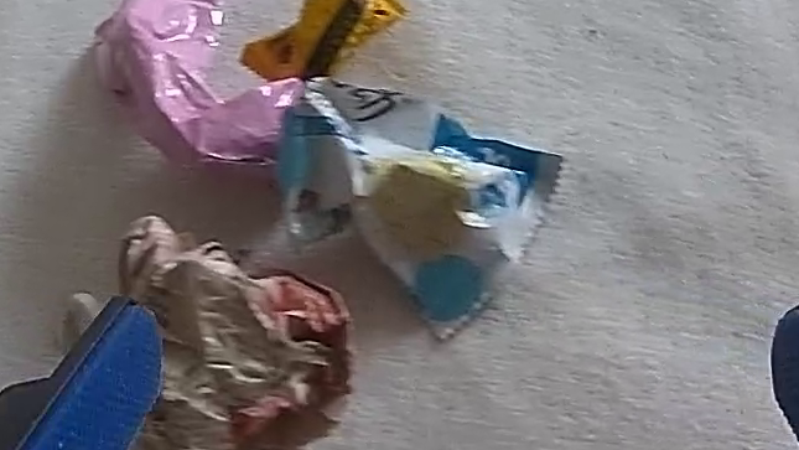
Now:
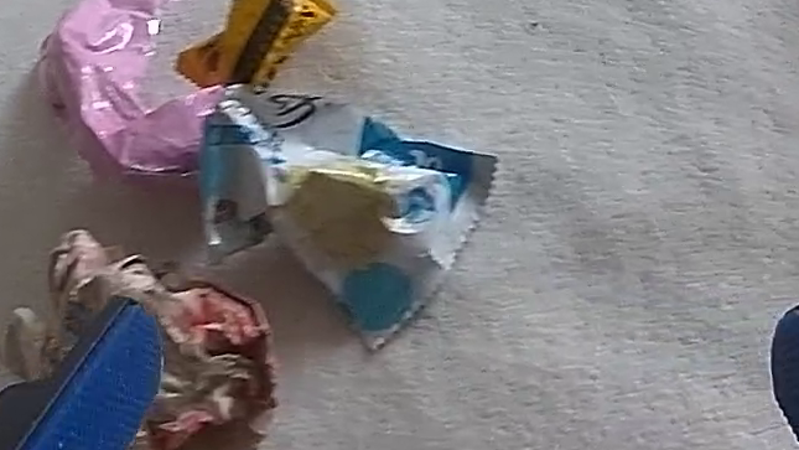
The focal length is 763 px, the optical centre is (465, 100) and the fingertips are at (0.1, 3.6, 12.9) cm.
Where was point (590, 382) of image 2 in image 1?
[650, 372]
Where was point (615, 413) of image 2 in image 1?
[674, 402]
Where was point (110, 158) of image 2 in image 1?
[187, 145]
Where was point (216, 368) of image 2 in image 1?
[297, 355]
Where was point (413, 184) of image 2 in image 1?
[486, 179]
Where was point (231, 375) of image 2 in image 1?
[310, 361]
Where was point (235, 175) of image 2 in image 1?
[319, 165]
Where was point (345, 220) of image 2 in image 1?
[422, 213]
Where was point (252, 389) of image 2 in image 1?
[328, 376]
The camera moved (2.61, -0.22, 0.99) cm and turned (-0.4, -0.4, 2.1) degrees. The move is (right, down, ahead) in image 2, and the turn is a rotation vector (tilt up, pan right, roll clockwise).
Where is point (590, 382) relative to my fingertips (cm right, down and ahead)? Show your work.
Match in image 1: (650, 372)
Lens distortion: too large to triangulate
Depth: about 21.8 cm
Right of the camera: about 3.8 cm
Down from the camera: about 8.5 cm
Offset = (right, down, depth) - fingertips = (3.8, 8.5, 21.8) - (0.1, 3.6, 12.9) = (3.7, 4.9, 8.9) cm
Between the fingers? no
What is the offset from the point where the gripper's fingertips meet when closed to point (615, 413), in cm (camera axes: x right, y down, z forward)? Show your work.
Match in image 1: (674, 402)
Lens distortion: too large to triangulate
Depth: about 21.2 cm
Right of the camera: about 4.5 cm
Down from the camera: about 9.4 cm
Offset = (right, down, depth) - fingertips = (4.5, 9.4, 21.2) - (0.1, 3.6, 12.9) = (4.4, 5.8, 8.3) cm
Between the fingers? no
